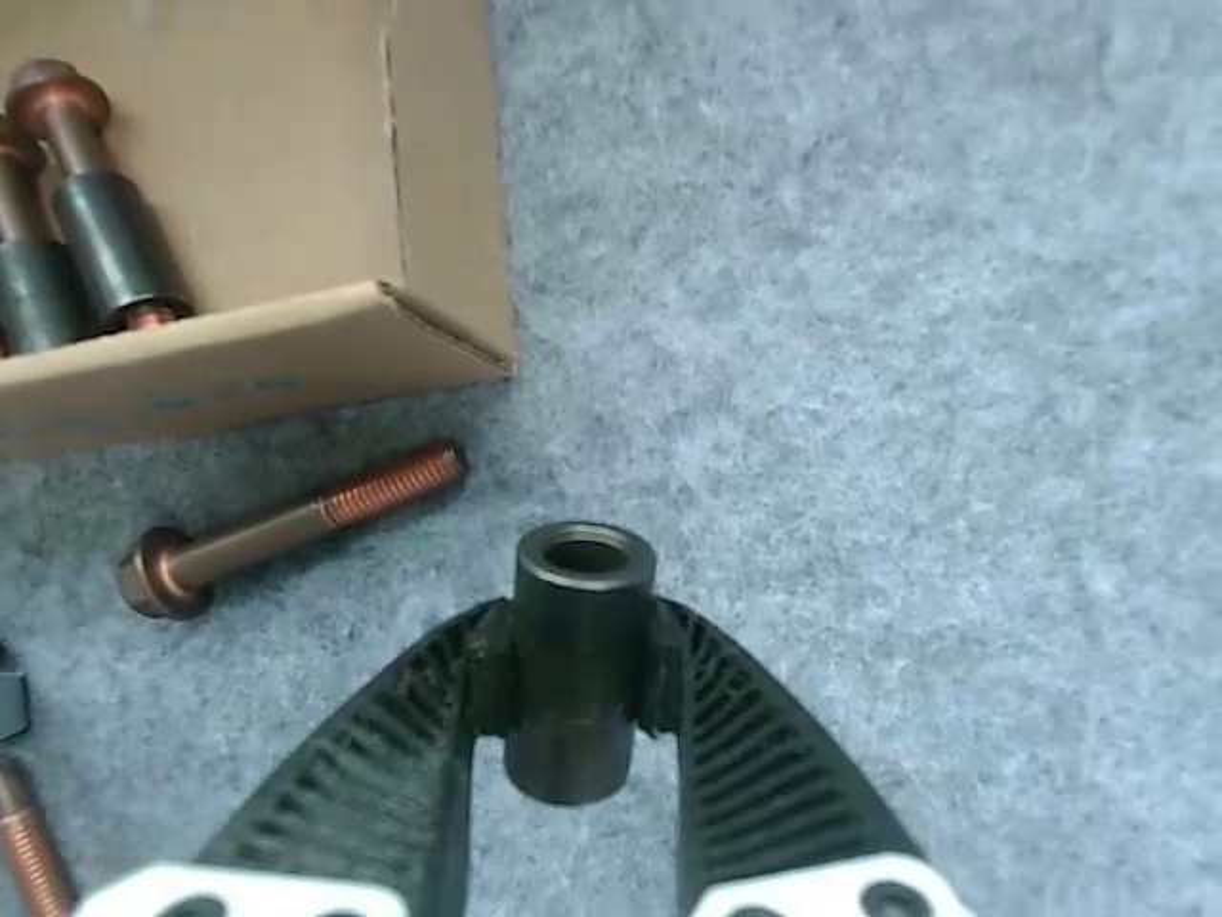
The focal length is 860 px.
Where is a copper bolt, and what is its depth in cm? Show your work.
Position in the image: (167, 574)
Opposite edges: (121, 589), (437, 492)
Span in the image = sqrt((437 - 121)**2 + (589 - 492)**2) = 331 px
Physical span ~ 6.7 cm
Depth = focal length * physical span / span in the image = 860 * 6.7 / 331 = 17.4 cm
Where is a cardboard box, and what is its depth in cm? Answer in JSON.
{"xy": [308, 142], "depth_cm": 19.3}
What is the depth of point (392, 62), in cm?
13.4
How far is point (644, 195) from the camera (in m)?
0.175
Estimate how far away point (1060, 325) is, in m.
0.153
